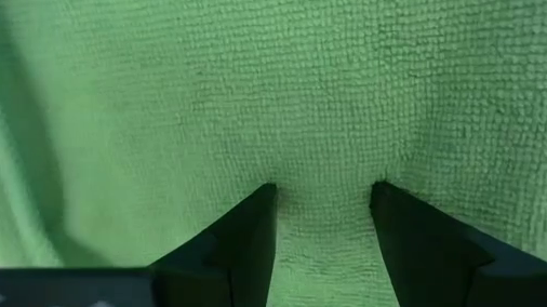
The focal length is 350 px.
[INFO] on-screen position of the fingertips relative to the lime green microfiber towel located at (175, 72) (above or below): Below.
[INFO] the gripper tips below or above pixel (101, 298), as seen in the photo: Above.
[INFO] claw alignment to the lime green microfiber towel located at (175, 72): Left by 4.4 cm; up by 3.8 cm.
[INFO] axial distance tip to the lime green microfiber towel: 0.6 cm.
